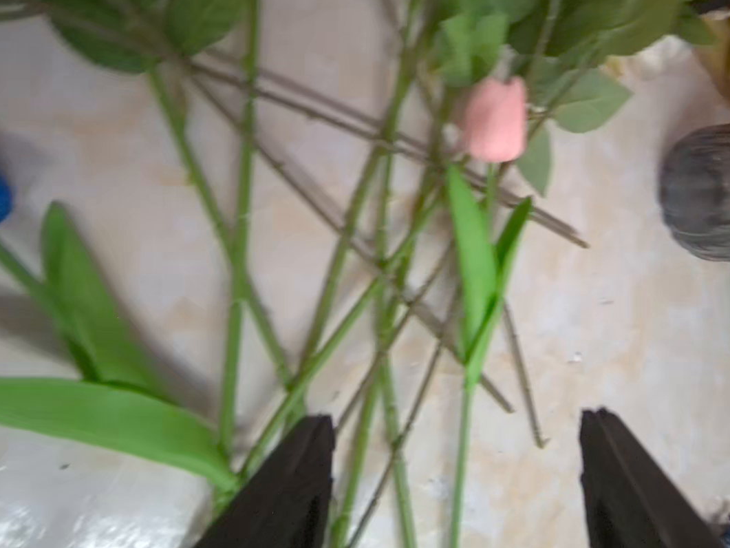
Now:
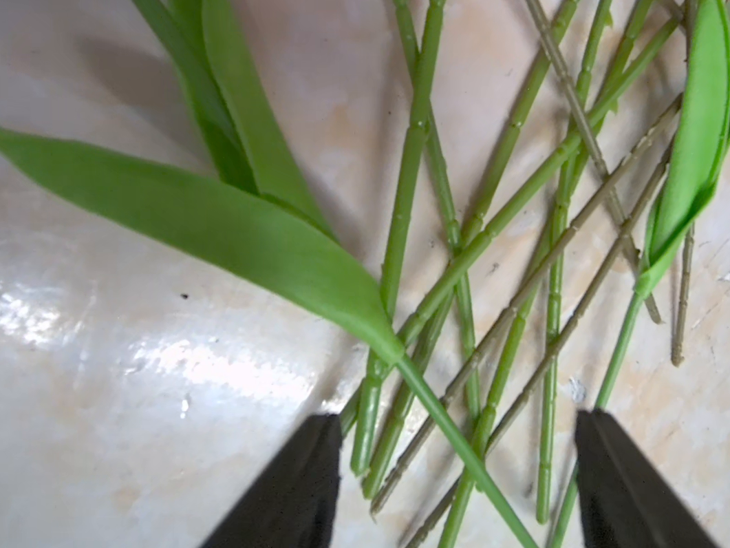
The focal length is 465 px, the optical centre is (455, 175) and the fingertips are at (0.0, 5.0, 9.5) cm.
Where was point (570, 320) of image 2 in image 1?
[408, 424]
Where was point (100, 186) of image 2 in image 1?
out of view
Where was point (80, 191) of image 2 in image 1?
out of view
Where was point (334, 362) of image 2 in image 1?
[201, 501]
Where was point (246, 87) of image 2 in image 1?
[99, 306]
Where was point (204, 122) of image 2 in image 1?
[66, 338]
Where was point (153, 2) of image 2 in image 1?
[22, 269]
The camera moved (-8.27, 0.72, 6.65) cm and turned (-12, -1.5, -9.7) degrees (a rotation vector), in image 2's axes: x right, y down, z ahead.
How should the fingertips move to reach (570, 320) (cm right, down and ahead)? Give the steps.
In image 1: (408, 424)
Lens distortion: small
Corrected for the turn = (408, 424) rotated by (12, 1.5, 9.7) degrees = (394, 300)
Parallax in x = 394 - 570 = -176 px
Pixels from centre = 394 - 455 = -61 px
Depth = (focal length * move right - pixels from centre * move ahead) / parallax = (465 * (-8.27) - (-61) * 6.65) / (-176) = (-3845.55 - (-405.65)) / (-176) = -3439.9 / (-176) = 19.5 cm
Right of the camera ≈ 4.8 cm
Down from the camera ≈ 5.7 cm
From the fingertips = (right, down, depth) - fingertips = (4.8, 5.7, 19.5) - (0.0, 5.0, 9.5) = (4.8, 0.7, 10.0) cm
If I closed now, would that point be between the fingertips? no
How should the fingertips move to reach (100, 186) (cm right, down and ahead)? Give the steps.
In image 1: out of view, so can't triangulate
Depth ≈ 8.8 cm
Right of the camera = (x - centre x) * depth / focal length = (100 - 455) * 8.8 / 465 = -6.7 cm
Down from the camera = (y - centre y) * depth / focal length = (186 - 175) * 8.8 / 465 = 0.2 cm
From the fingertips = (right, down, depth) - fingertips = (-6.7, 0.2, 8.8) - (0.0, 5.0, 9.5) = (-6.7, -4.8, -0.7) cm
If I closed now, would that point be between the fingertips? no
